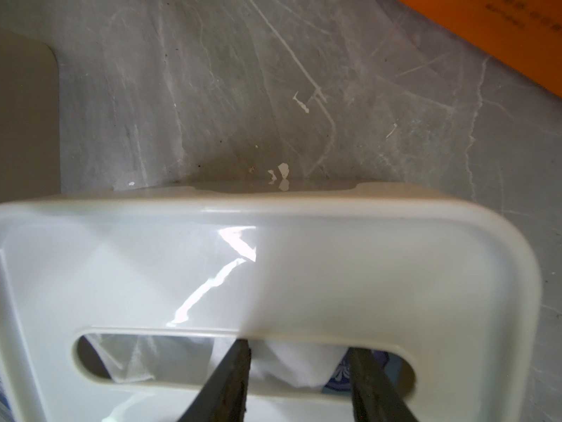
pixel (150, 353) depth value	10.7 cm
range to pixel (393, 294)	7.7 cm
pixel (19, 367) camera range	10.8 cm
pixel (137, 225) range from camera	8.5 cm
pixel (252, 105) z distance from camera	15.1 cm
